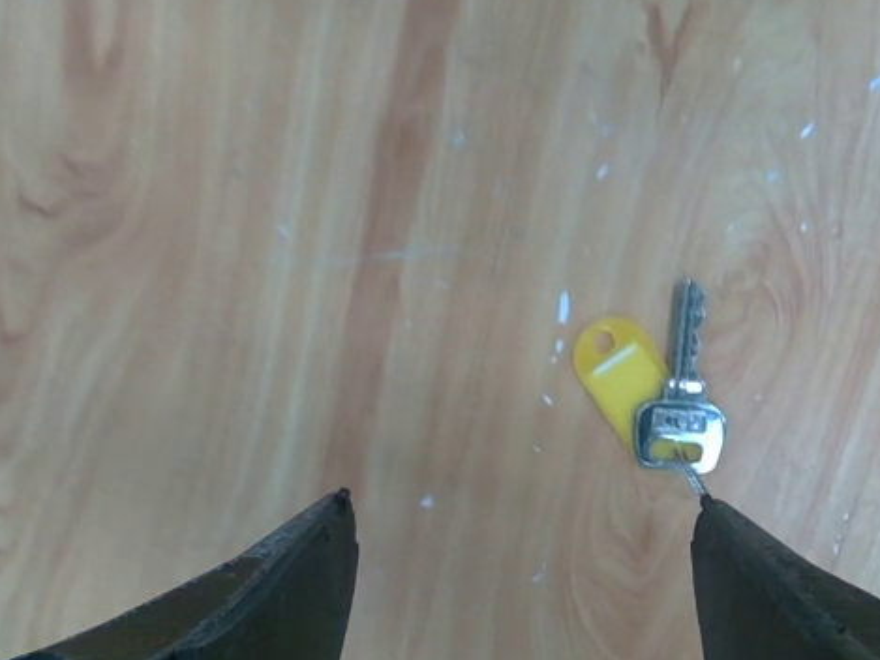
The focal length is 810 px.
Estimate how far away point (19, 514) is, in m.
0.26
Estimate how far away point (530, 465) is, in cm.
23.8
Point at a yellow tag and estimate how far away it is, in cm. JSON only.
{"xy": [620, 366], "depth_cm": 22.8}
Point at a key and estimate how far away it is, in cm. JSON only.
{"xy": [680, 426], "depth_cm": 22.8}
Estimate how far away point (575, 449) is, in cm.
23.5
